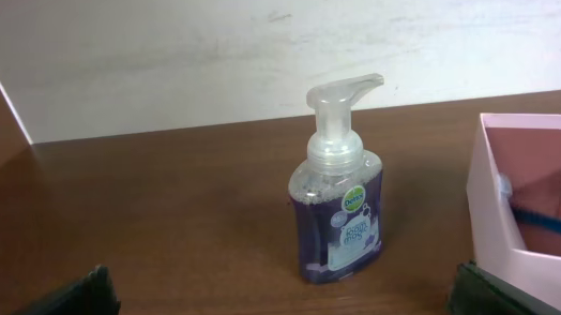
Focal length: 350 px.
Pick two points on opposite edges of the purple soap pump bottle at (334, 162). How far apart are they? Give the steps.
Actual span ≈ 16.8 cm
Edge pixels: (333, 281), (336, 82)
Apparent span = sqrt((336 - 333)^2 + (281 - 82)^2) = 199 px
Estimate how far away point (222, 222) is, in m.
0.398
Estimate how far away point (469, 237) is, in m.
0.328
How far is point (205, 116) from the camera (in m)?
0.645
